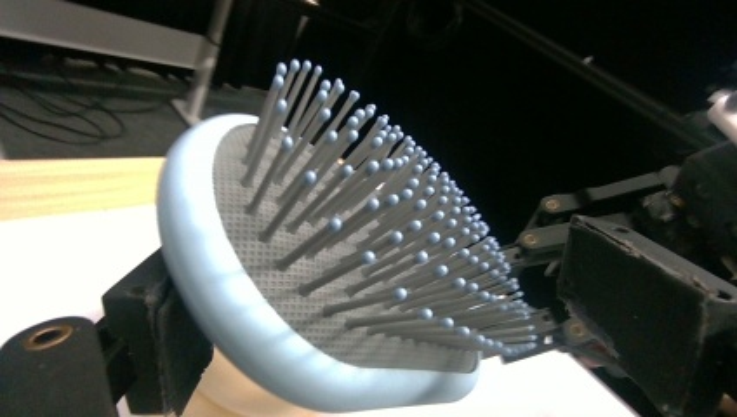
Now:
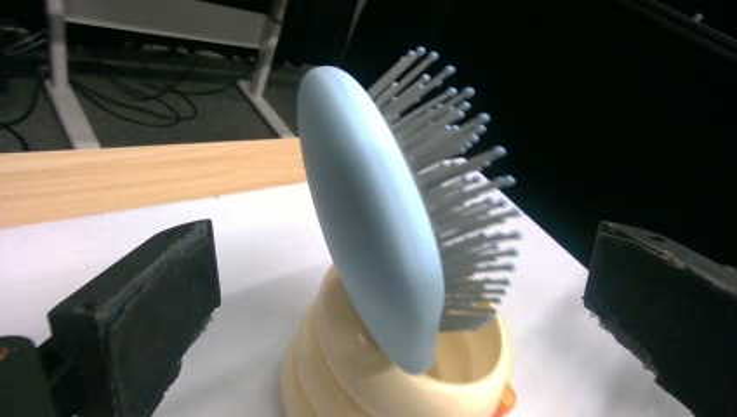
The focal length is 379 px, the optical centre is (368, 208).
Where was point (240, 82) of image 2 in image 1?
[175, 101]
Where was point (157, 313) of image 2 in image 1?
on the gripper
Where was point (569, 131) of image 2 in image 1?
[488, 155]
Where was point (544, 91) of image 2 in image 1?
[466, 118]
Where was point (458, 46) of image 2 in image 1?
[388, 74]
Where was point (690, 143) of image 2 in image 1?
[587, 167]
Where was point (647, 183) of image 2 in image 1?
hidden
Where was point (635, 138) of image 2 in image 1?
[543, 162]
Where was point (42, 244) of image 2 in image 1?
out of view
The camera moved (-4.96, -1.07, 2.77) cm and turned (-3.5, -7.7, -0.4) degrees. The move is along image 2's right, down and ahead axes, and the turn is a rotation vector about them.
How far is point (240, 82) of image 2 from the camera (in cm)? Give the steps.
Match in image 1: (175, 101)
Lens distortion: small
Without the rotation = (175, 101) rotated by (3.5, 7.7, 0.4) degrees = (233, 81)
Parallax in x = 233 - 240 = -7 px, too small to triangulate
Depth: about 181.8 cm
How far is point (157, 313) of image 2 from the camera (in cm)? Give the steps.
Match in image 1: it moves with the camera, so can't triangulate
Depth: about 6.5 cm
